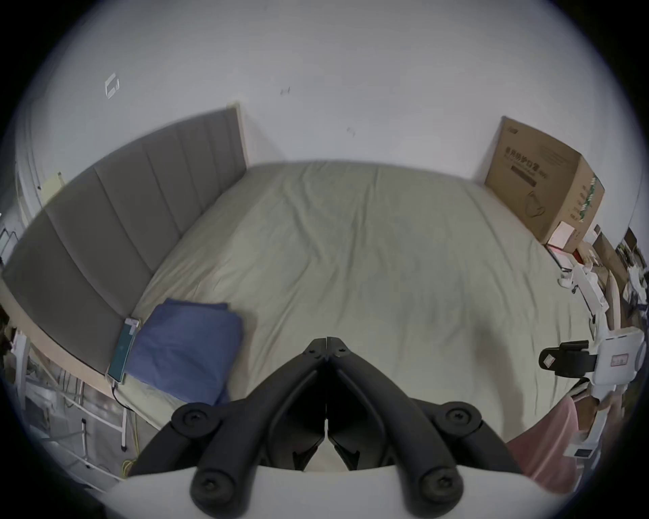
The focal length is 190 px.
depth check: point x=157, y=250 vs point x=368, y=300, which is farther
Point x=157, y=250.
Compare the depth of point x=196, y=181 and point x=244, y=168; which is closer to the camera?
Point x=196, y=181.
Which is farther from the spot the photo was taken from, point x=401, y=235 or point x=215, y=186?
Point x=215, y=186.
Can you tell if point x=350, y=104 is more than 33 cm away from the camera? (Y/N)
Y.
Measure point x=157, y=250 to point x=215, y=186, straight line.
37.6 cm.
